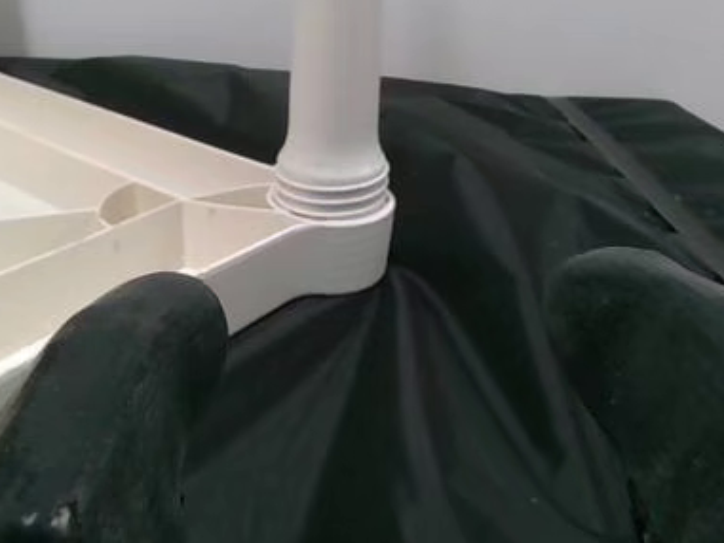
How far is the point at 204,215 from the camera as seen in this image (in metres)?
0.33

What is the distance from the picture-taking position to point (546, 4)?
513 mm

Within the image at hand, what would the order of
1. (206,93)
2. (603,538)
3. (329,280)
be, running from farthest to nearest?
(206,93)
(329,280)
(603,538)

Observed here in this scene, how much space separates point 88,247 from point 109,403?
0.25 metres

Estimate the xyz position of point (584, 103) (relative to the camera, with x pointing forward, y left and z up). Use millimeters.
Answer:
(543, -157, 119)

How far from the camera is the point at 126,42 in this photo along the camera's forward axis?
51.8cm

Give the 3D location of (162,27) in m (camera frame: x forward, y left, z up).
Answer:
(0.515, 0.139, 0.169)

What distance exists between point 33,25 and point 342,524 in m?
0.44

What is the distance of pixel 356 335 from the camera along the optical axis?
312 millimetres

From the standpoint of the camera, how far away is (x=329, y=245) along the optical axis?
0.31 metres

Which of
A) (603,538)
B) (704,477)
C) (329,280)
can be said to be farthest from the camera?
(329,280)

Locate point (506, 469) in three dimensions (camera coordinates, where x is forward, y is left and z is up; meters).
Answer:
(0.255, -0.046, -0.064)

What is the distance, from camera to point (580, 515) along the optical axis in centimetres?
24.0

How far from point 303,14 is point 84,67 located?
0.31 m

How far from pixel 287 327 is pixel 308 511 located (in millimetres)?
94

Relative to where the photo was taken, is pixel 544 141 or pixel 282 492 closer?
pixel 282 492

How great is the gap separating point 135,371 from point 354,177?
23.4cm

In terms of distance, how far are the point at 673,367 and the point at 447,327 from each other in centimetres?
24.5

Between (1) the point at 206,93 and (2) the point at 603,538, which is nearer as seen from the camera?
(2) the point at 603,538

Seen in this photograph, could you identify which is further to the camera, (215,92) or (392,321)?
(215,92)

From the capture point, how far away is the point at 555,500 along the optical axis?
245 millimetres

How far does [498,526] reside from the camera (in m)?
0.23

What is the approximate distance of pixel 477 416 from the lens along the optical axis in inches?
10.99
